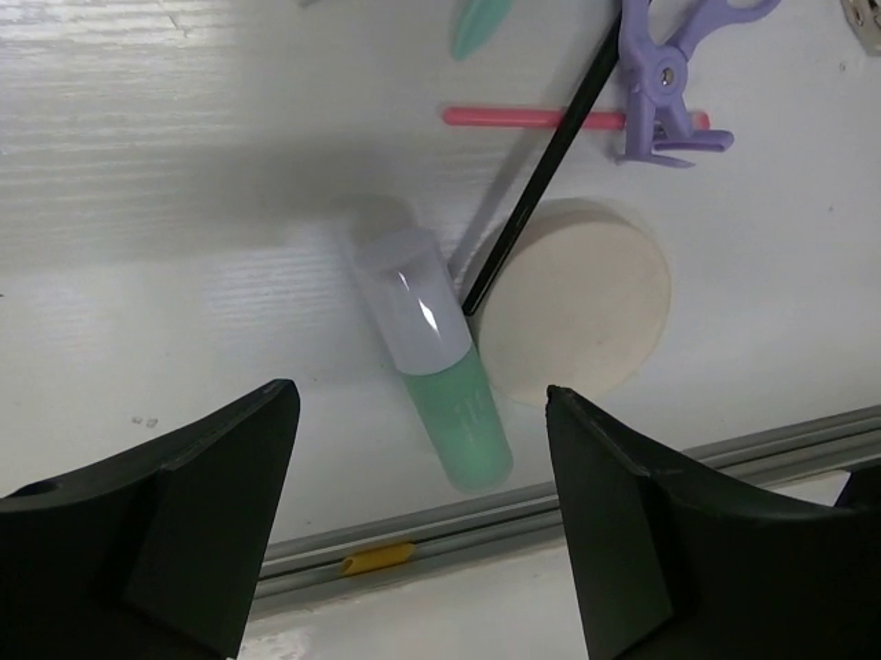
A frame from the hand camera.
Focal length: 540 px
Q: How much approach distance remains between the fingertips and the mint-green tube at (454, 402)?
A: It's 3 cm.
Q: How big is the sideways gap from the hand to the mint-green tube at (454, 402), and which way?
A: Best guess: 1 cm to the right.
